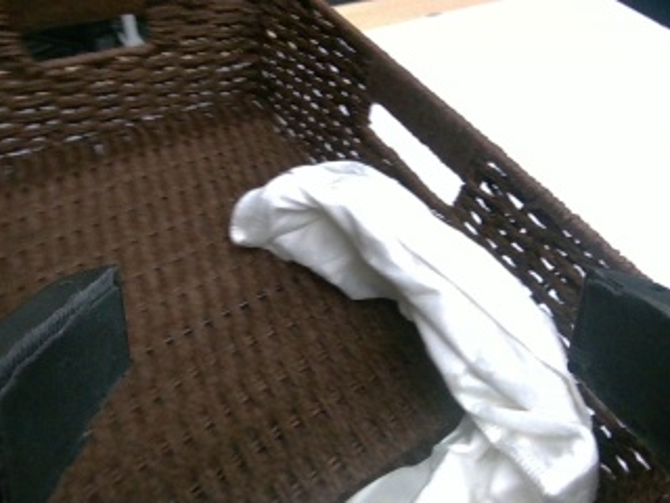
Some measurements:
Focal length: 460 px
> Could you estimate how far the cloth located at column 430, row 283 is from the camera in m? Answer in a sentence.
It's about 0.210 meters away.
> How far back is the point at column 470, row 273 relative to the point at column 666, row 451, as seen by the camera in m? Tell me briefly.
0.135 meters more distance.
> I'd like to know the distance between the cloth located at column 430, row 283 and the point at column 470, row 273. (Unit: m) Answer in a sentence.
They're about 0.018 meters apart.
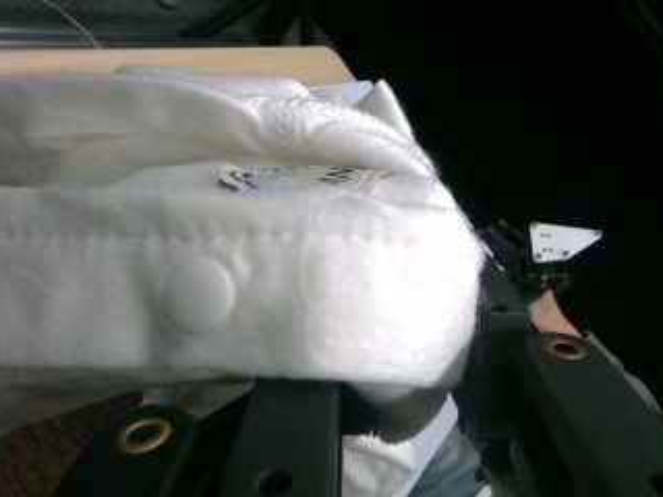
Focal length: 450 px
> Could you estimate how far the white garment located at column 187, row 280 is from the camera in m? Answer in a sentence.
It's about 0.069 meters away.
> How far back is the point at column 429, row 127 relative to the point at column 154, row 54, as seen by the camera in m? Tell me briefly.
1.017 meters more distance.
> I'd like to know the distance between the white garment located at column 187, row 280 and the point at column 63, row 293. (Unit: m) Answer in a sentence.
They're about 0.019 meters apart.
